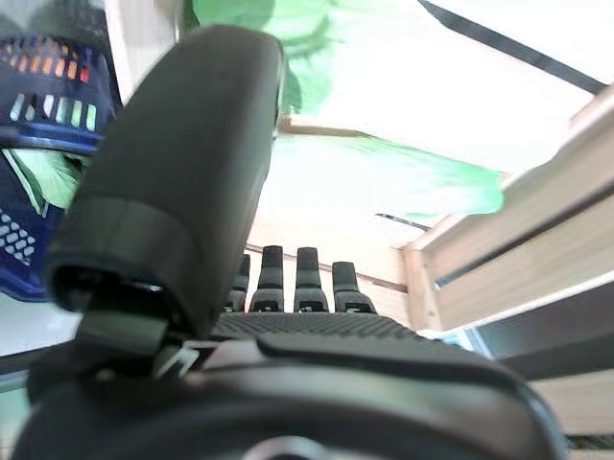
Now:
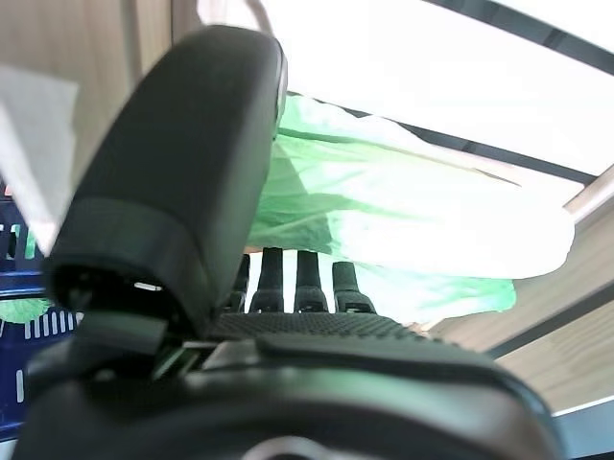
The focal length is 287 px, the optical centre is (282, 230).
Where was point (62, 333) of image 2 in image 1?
hidden
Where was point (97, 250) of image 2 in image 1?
on the gripper
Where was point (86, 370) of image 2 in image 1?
on the gripper
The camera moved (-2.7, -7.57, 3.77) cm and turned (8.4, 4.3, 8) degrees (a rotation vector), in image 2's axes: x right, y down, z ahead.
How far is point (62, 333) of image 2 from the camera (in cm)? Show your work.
Match in image 1: hidden, so can't triangulate
Depth by eye ≈ 61.9 cm
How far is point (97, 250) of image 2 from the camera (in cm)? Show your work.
Match in image 1: it moves with the camera, so can't triangulate
Depth by eye ≈ 4.7 cm
